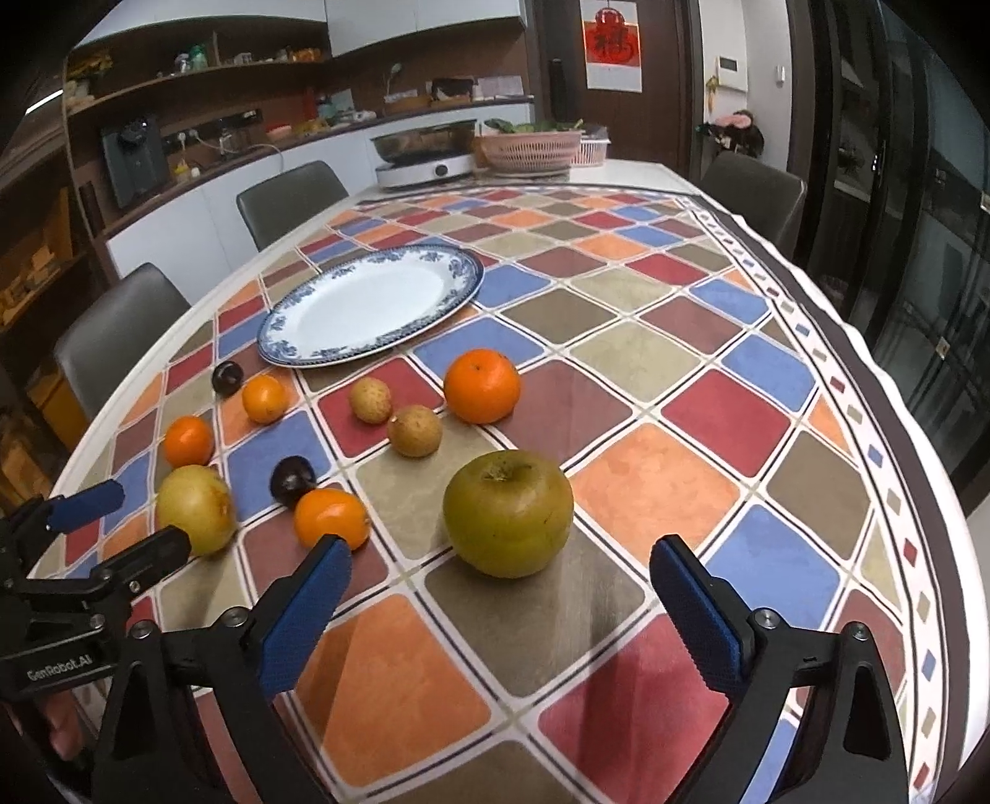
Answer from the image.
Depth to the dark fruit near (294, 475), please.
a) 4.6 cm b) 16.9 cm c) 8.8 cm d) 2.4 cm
b
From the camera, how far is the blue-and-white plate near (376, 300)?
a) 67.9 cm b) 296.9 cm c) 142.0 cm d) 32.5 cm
d
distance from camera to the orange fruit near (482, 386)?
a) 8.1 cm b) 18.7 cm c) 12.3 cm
b
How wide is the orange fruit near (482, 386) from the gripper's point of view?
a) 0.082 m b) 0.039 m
b
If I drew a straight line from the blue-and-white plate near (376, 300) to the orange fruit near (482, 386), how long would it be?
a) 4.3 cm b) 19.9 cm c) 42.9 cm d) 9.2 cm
b
